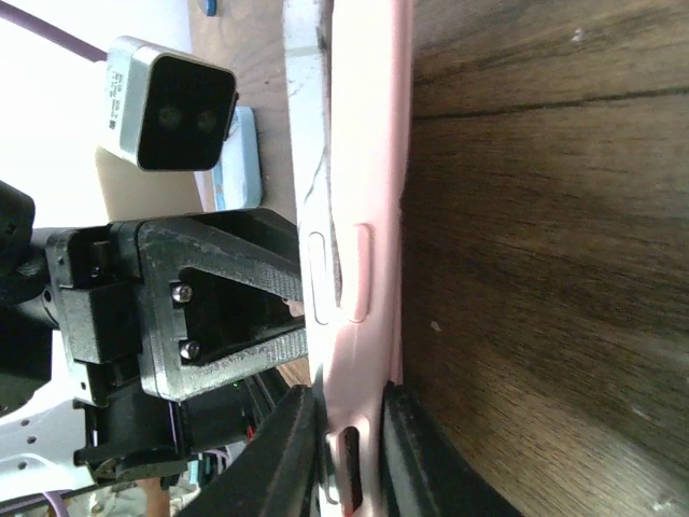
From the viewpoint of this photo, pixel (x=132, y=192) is 0.160 metres away.
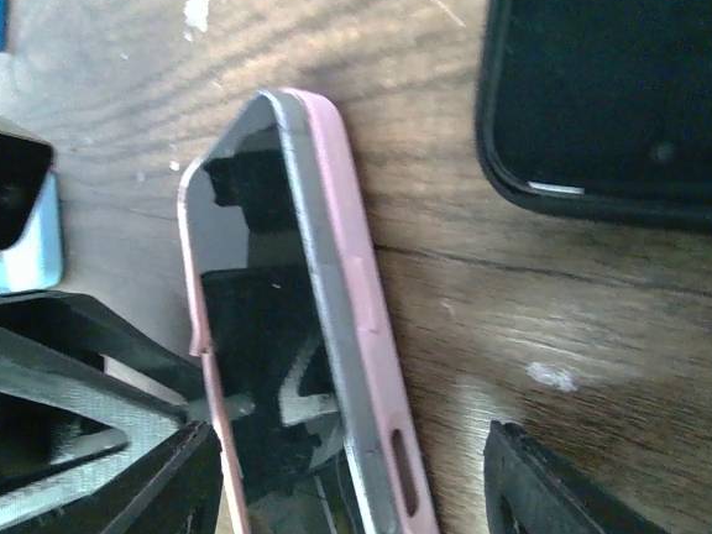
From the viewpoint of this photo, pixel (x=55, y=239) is 0.295 metres away.
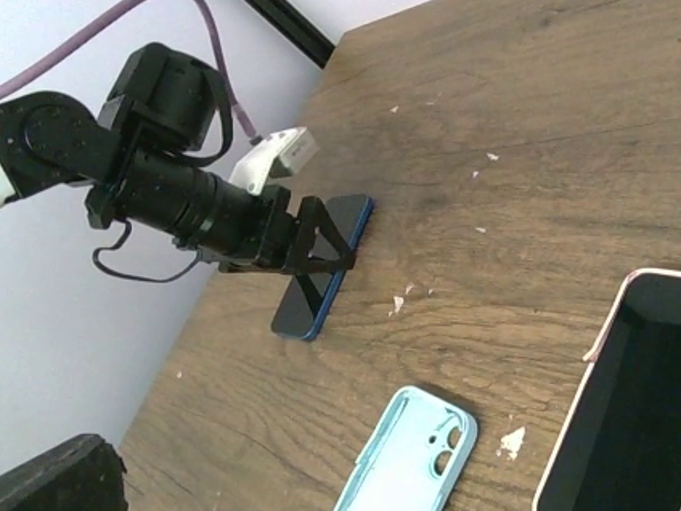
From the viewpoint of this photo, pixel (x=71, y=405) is 0.756 metres away.
